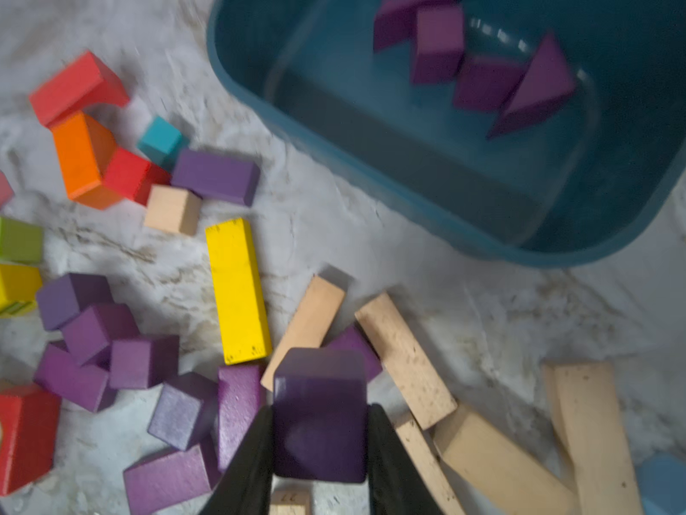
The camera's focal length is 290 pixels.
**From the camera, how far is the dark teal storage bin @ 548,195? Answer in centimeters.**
18.8 cm.

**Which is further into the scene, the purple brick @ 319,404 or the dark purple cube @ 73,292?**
The dark purple cube.

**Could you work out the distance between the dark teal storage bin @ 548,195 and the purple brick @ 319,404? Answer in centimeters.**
19.6 cm.

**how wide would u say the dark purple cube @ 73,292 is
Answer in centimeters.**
2.8 cm.

